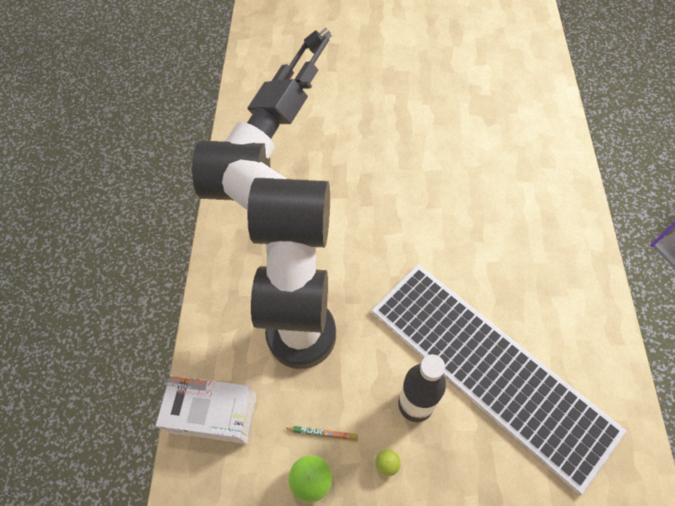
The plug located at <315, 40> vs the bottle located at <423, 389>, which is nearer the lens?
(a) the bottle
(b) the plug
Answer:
a
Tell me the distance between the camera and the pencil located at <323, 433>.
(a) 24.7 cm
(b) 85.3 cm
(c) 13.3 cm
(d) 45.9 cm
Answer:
b
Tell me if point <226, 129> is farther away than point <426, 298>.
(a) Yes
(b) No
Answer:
a
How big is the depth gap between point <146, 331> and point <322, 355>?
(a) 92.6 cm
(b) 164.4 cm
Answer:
a
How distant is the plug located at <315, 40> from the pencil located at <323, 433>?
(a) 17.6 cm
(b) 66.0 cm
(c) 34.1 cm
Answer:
b
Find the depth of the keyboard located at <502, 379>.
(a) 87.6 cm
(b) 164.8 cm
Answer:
a
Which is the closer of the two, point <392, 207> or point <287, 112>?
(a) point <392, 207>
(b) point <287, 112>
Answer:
b
